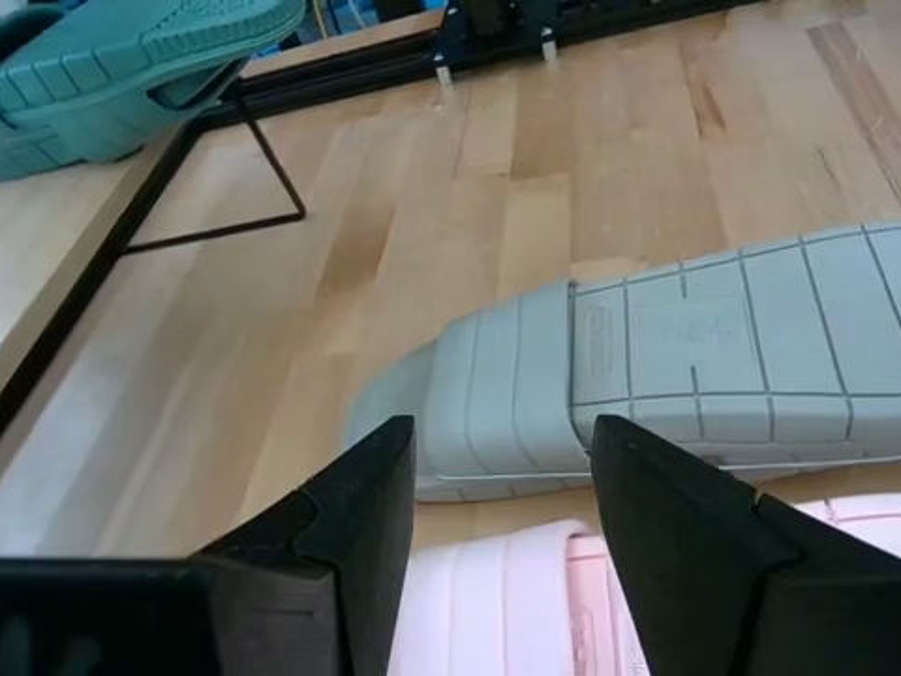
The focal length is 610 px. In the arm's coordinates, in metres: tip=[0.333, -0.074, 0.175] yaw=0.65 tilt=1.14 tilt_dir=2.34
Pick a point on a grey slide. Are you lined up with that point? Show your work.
Grey slide: at (716, 367)
Where the gripper would land if it went straight down: (569, 662)
Error right in the image ≈ 0.078 m
Error up in the image ≈ 0.109 m
Image right, in the arm's axes = (cos(yaw), sin(yaw)) = (cos(0.65), sin(0.65)) = (0.796, 0.605)
Image up, in the arm's axes = (-sin(yaw), cos(yaw)) = (-0.605, 0.796)
Move = error right × image right + error up × image up = 0.078 × (0.796, 0.605) + 0.109 × (-0.605, 0.796) = (-0.004, 0.134) m
New position = tip + move = (0.333, -0.074) + (-0.004, 0.134) = (0.329, 0.060) m
Length of the move = √((-0.004)² + 0.134²) = 0.134 m
Lined up (within 0.02 m)? 0.134 ≥ 0.02, so no
